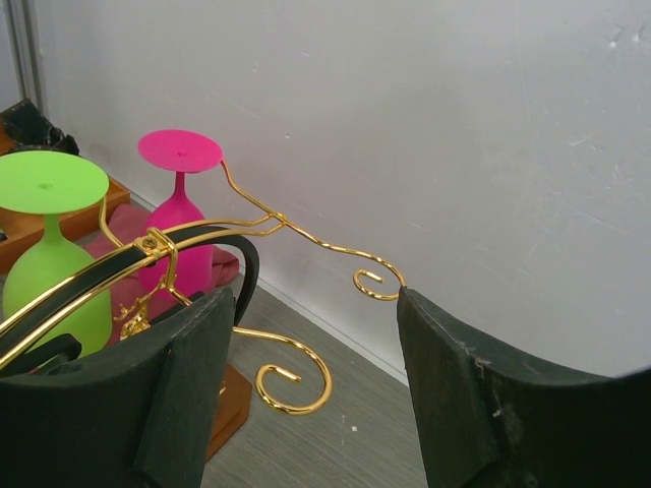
(1) Could you estimate how far point <514, 384> is from the camera?
Solution: Approximately 0.062 m.
(2) Please determine how far apart point <336, 299> and point <514, 384> are.
Solution: Approximately 0.539 m.
(3) Compute the depth of point <643, 111> in camera coordinates.
Solution: Approximately 0.335 m.
(4) hey which is further back, point <336, 299> or point <282, 415>
Solution: Point <336, 299>.
